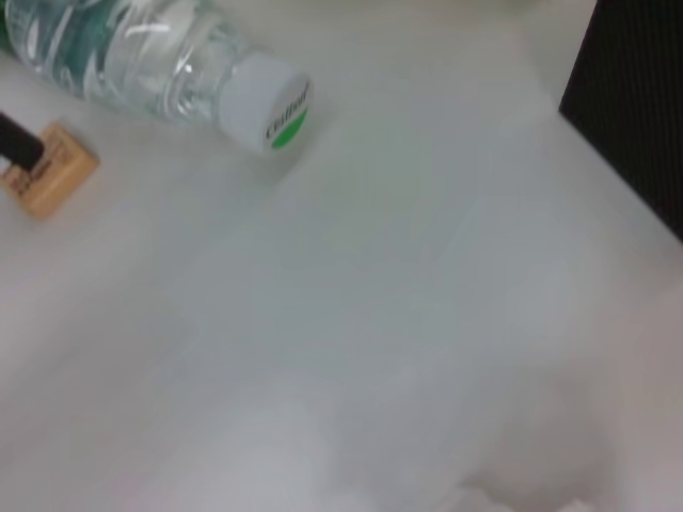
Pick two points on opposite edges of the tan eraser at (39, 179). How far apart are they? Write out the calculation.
Actual size ≈ 3.2 cm
Edges: (17, 202), (79, 140)
Size in the image = √((79 - 17)² + (202 - 140)²) = 88 px
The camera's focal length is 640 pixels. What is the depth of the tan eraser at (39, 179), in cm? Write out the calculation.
Distance = focal length · actual size / size in the image = 640 · 3.2 / 88 = 23.3 cm
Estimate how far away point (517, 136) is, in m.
0.232
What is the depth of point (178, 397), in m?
0.229
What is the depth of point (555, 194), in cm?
22.5
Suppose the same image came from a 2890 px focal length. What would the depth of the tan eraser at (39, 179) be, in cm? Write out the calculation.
Distance = focal length · actual size / size in the image = 2890 · 3.2 / 88 = 105.1 cm
